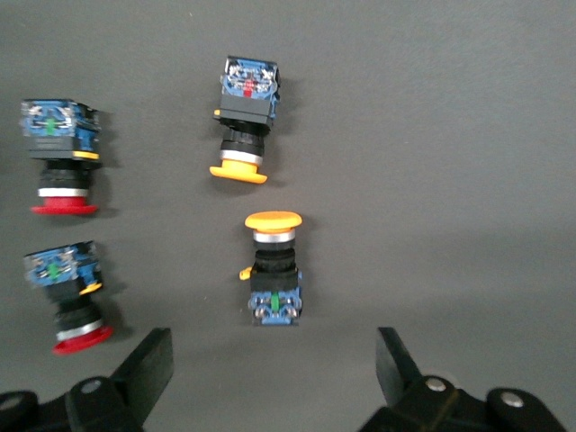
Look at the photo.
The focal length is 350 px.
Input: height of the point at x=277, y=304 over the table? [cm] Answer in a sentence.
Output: It's 3 cm up.
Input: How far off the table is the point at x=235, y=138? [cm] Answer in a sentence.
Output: It's 3 cm up.
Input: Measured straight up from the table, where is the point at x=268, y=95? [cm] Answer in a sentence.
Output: Its height is 3 cm.
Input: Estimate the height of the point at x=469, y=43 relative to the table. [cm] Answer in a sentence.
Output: It's 0 cm up.
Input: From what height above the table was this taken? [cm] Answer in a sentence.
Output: The camera is at 26 cm.
